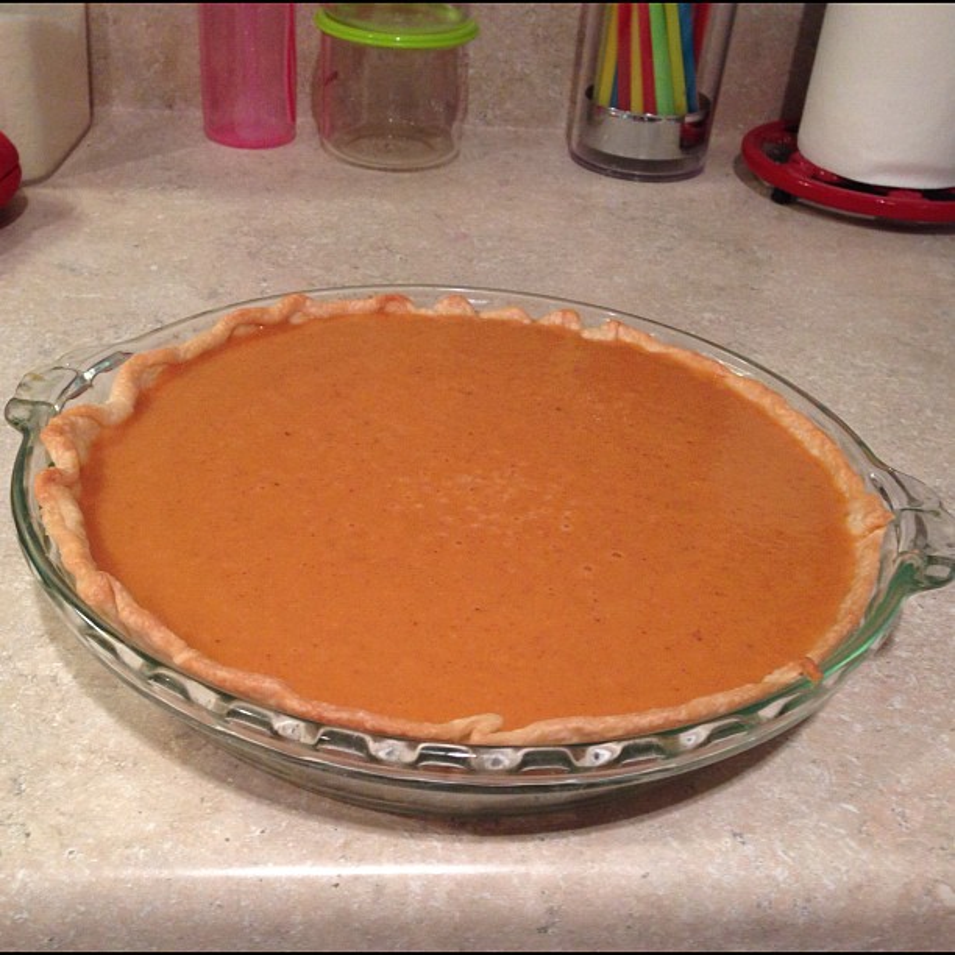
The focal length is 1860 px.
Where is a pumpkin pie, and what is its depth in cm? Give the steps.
Location: (461, 518)
Edge pixels: (36, 481), (873, 562)
Size in the image = √((873 − 36)² + (562 − 481)²) = 841 px
True size ≈ 23.7 cm
Distance = focal length × true size ÷ size in the image = 1860 × 23.7 ÷ 841 = 52.4 cm
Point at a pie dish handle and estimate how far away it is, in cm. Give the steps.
Location: (919, 529)
Edge pixels: (893, 468), (941, 585)
Size in the image = √((941 − 893)² + (585 − 468)²) = 126 px
True size ≈ 3.5 cm
Distance = focal length × true size ÷ size in the image = 1860 × 3.5 ÷ 126 = 51.7 cm
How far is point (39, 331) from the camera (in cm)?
66.5
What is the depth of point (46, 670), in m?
0.505
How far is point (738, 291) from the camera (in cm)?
75.7
